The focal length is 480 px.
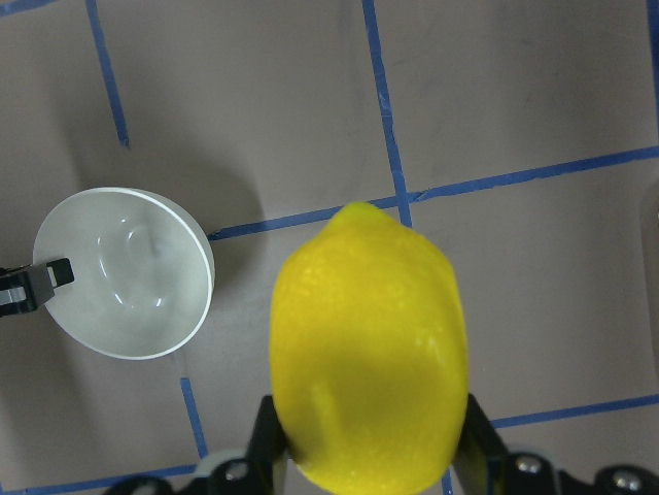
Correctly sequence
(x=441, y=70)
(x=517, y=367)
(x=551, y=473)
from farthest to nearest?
(x=517, y=367) → (x=441, y=70) → (x=551, y=473)

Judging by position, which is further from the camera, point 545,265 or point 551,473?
point 545,265

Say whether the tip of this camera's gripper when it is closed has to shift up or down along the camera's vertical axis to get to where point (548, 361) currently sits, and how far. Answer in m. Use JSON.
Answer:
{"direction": "down", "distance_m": 0.053}

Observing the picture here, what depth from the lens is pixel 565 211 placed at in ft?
1.440

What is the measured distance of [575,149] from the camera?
42.9 centimetres

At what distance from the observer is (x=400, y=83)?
426 mm

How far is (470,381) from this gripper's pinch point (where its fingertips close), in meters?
0.344

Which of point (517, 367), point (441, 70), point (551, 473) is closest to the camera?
point (551, 473)

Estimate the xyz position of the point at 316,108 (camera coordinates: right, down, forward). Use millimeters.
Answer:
(-14, -125, 433)

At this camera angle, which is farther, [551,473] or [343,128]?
[343,128]

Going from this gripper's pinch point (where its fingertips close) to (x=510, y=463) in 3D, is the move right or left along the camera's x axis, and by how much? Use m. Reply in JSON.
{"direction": "right", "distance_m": 0.030}

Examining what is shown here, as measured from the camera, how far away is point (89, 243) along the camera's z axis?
43.5cm

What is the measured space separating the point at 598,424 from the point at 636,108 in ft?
0.993

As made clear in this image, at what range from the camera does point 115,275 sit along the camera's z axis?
463mm

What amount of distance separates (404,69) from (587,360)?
32.6 cm

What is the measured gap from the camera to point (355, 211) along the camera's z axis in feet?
0.478

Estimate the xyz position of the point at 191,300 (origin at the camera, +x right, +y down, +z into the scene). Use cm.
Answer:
(-13.6, 5.1, 46.4)

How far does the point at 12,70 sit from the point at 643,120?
0.573m

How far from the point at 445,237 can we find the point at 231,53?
257 mm

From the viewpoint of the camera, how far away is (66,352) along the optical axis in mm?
490

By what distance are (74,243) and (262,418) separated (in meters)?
0.353

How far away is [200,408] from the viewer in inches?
19.41

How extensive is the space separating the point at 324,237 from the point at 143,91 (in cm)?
37.2

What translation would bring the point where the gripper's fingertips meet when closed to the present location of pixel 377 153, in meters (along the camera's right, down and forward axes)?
(0.030, -0.144, 0.277)

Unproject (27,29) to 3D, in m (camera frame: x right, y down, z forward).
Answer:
(-0.277, -0.198, 0.432)

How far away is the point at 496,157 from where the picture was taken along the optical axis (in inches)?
17.06

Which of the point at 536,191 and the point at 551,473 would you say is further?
the point at 536,191
